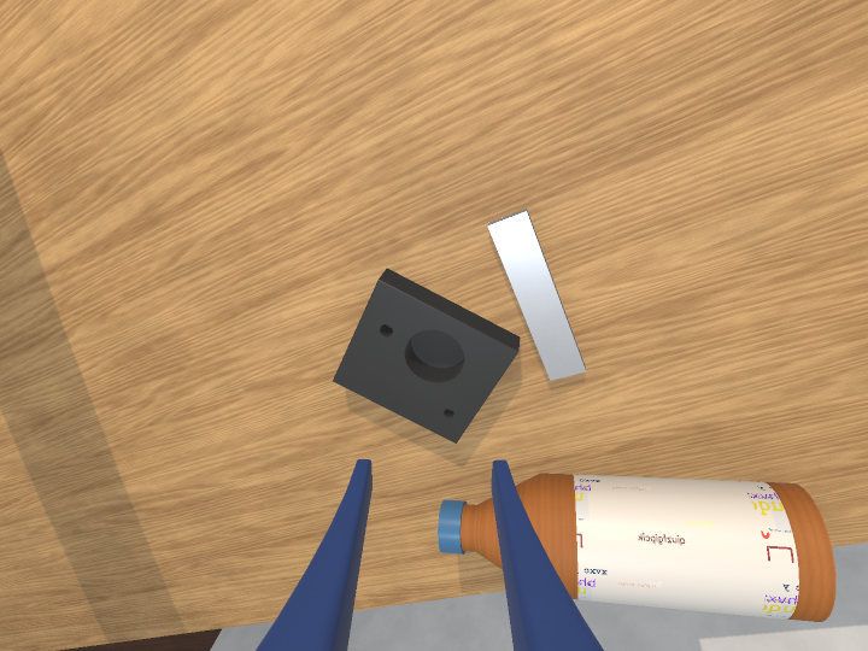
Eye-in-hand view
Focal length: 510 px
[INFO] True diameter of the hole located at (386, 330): 0.008 metres
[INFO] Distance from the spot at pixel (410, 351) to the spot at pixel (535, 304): 0.075 metres
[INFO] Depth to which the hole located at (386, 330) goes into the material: 0.010 metres
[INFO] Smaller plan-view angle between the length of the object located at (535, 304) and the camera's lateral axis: 66 degrees
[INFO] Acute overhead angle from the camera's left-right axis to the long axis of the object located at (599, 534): 7 degrees
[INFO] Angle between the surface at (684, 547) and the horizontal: 44 degrees
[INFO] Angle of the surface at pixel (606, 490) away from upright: 5 degrees
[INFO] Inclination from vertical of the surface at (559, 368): 90 degrees
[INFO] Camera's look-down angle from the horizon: 60 degrees
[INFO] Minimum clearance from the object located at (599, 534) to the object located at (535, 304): 0.057 metres
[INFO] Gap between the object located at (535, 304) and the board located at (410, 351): 0.007 metres
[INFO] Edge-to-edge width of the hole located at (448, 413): 0.006 metres
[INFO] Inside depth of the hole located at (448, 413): 0.006 metres
